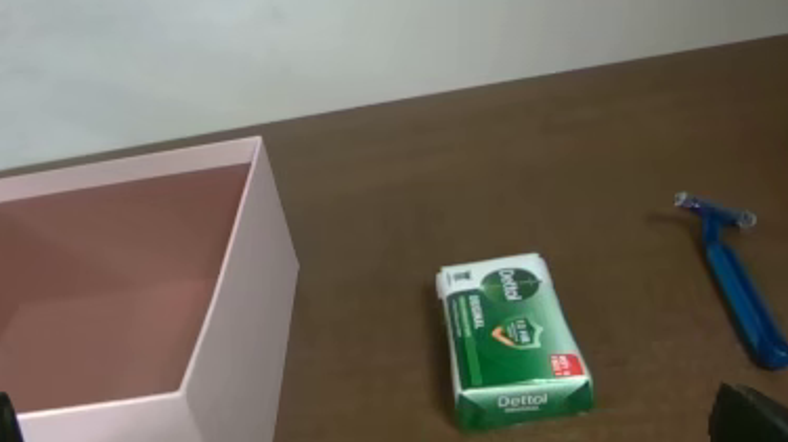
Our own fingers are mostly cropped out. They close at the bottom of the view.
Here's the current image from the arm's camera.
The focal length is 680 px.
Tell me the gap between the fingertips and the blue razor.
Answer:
27.3 centimetres
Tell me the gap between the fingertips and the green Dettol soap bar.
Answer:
21.1 centimetres
